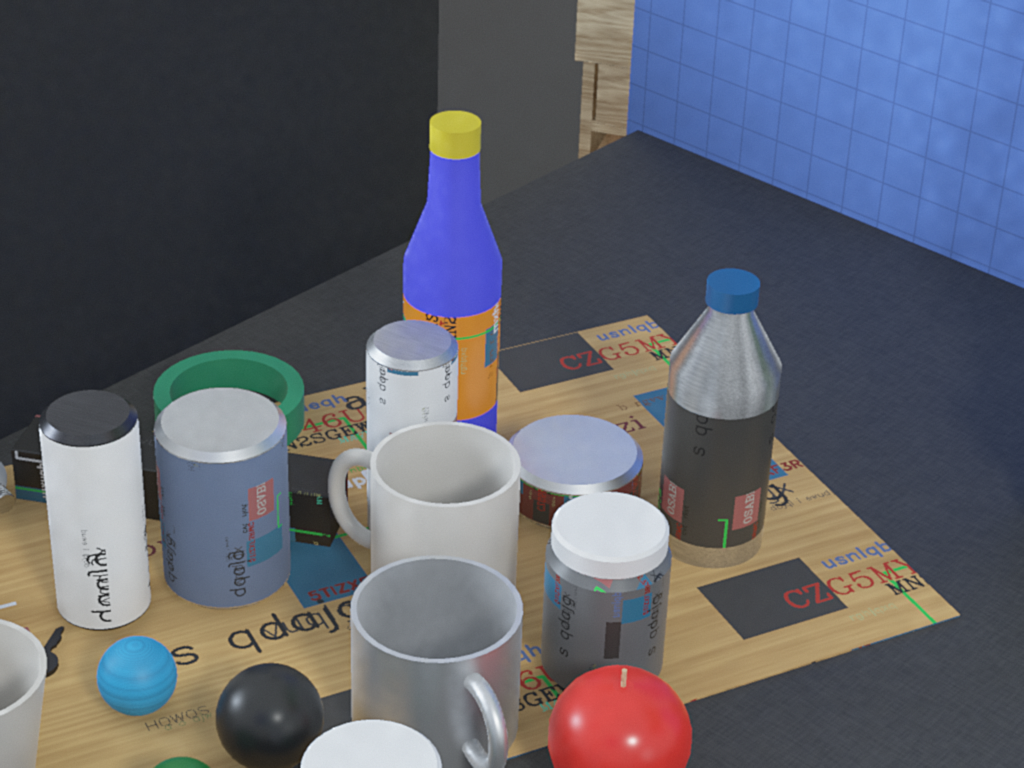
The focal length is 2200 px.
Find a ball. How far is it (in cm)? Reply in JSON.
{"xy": [269, 716], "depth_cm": 112.5}
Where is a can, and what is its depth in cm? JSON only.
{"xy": [223, 497], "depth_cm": 122.5}
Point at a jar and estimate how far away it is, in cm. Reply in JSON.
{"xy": [605, 586], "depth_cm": 117.0}
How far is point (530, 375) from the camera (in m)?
1.496
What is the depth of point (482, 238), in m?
1.323
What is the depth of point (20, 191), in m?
1.675
